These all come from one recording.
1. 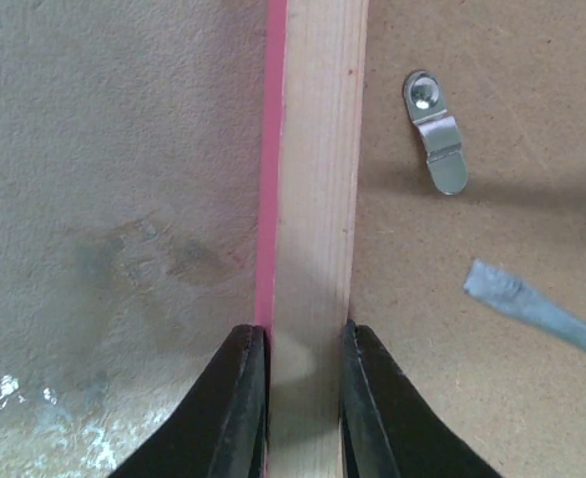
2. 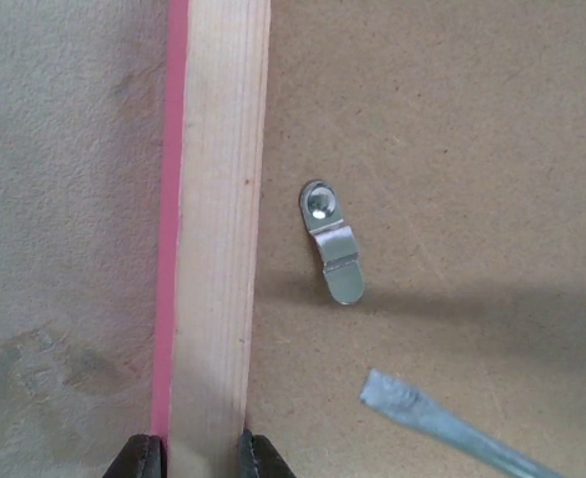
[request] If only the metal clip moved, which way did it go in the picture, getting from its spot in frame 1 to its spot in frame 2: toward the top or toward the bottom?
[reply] toward the bottom
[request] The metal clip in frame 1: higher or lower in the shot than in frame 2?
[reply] higher
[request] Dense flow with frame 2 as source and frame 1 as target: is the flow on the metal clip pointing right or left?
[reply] right
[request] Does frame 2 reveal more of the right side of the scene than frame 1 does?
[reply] yes
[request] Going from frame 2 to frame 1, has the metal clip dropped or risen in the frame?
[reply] risen
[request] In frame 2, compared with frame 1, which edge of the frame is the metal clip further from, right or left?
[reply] right
